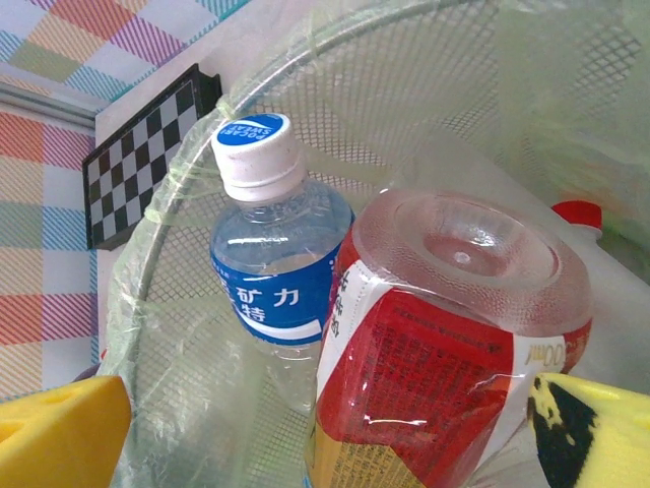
Input: side-to-side offset of the blue-labelled bottle located at x=278, y=236 from fingertips
A rough figure will do.
Output: 2 centimetres to the left
Input: how far do the fingers have to go forward to get to the blue-labelled bottle located at x=278, y=236
A rough figure will do.
Output: Roughly 7 centimetres
